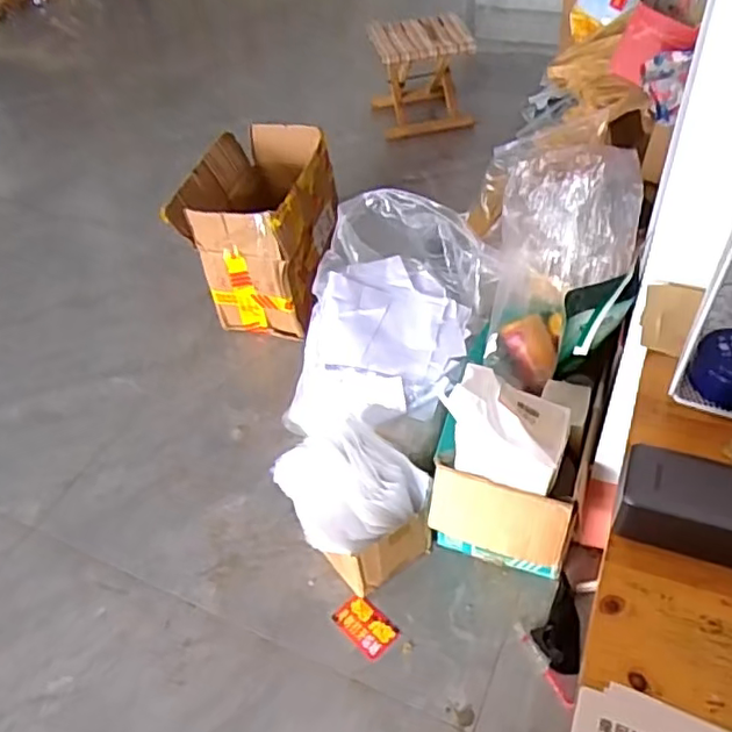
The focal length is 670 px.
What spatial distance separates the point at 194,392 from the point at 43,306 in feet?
1.465

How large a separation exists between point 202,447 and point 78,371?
0.365 m

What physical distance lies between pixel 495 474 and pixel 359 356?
28.9 cm

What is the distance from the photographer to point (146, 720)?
0.911 metres

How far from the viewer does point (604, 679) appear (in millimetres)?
420

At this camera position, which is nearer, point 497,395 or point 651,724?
point 651,724

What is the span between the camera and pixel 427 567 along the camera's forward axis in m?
1.010

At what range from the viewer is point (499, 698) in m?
0.888

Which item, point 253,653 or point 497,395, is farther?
point 253,653

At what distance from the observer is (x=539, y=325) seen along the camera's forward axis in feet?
3.320

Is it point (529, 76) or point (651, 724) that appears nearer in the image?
point (651, 724)

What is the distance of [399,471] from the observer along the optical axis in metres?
0.919

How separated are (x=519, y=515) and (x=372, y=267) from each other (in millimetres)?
463

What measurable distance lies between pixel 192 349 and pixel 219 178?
34.4cm

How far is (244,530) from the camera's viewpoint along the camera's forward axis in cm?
109.6

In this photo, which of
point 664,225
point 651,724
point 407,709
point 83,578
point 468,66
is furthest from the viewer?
point 468,66

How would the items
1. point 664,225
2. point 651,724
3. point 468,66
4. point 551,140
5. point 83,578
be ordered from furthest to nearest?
1. point 468,66
2. point 551,140
3. point 83,578
4. point 664,225
5. point 651,724

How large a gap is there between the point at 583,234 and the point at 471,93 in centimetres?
123.5

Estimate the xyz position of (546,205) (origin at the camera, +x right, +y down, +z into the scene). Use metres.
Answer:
(0.272, -0.242, 1.013)

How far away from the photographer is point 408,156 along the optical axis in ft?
5.954

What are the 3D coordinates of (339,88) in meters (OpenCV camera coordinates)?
(-0.085, -0.902, 2.193)

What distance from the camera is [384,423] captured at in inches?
39.86

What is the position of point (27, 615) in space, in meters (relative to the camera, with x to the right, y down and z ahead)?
(-0.504, 0.371, 1.004)
